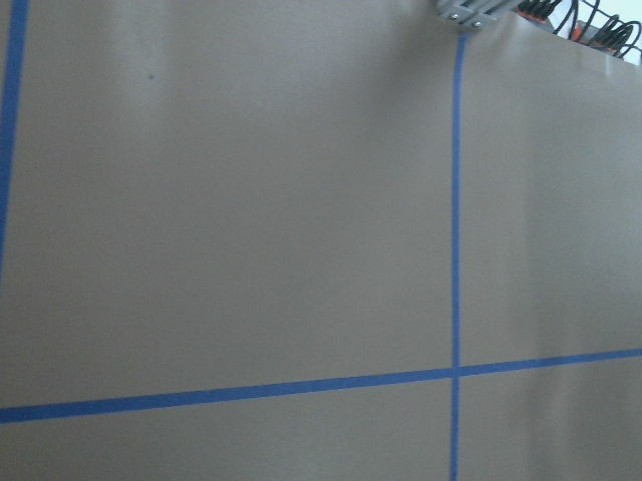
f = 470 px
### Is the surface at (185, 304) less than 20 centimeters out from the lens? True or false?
false

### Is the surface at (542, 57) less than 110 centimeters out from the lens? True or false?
true

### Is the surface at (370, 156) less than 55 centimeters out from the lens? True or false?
true

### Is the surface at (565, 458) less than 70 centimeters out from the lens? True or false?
true

